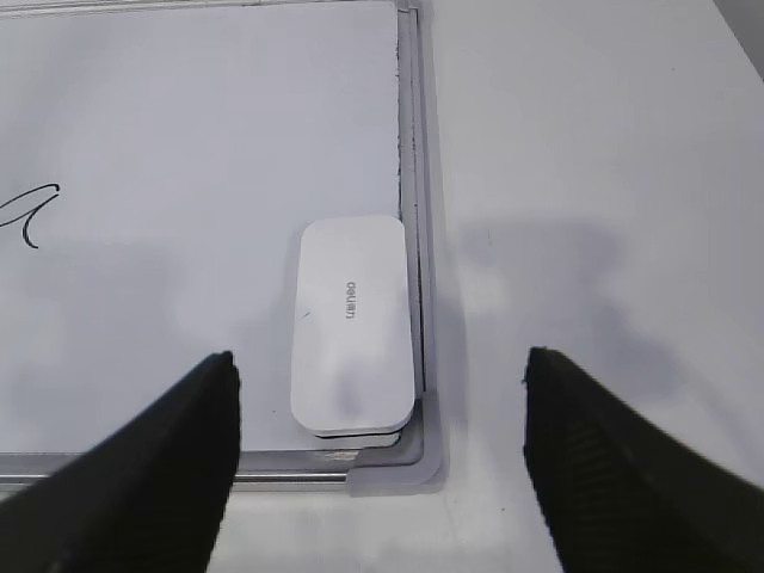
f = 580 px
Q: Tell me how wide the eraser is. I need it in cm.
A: 6.0 centimetres.
